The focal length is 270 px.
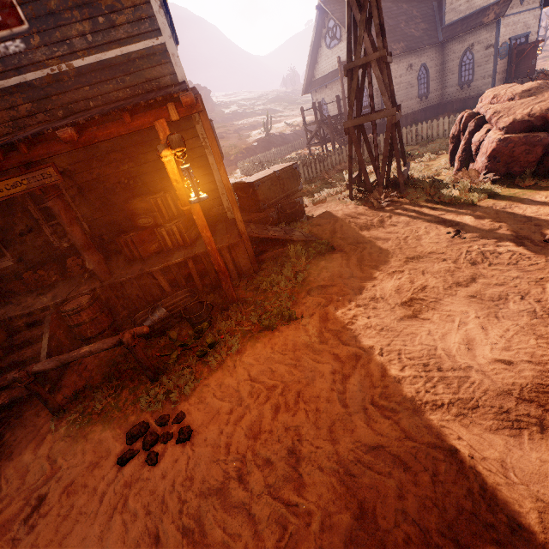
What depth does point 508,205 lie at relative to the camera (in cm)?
614

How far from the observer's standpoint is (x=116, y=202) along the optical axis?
6.88 meters

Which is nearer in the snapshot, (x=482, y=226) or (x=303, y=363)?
(x=303, y=363)

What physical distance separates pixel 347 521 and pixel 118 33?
8.60 metres

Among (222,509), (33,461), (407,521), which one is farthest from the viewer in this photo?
(33,461)

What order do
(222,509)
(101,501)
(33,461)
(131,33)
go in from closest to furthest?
(222,509), (101,501), (33,461), (131,33)

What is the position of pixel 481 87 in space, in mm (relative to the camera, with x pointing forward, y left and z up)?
(19797, -14940, 13518)

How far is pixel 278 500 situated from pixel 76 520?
7.01ft

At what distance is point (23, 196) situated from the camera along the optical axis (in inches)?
251

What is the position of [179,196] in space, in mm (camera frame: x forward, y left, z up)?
(4090, 1412, 1169)

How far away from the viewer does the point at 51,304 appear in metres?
5.62

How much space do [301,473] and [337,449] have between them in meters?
0.41

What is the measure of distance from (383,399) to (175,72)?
24.3 ft

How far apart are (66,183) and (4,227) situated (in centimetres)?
188

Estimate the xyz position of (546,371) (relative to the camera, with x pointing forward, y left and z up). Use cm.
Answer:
(284, -282, -100)

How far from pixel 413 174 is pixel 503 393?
8890 millimetres

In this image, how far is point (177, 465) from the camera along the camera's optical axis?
299cm

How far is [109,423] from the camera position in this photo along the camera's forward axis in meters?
3.77

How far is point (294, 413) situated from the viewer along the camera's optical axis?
3.18 meters

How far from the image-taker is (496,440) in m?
2.42

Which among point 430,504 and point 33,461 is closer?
point 430,504

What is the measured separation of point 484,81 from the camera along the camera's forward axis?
19.5 m

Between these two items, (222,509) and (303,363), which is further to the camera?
(303,363)
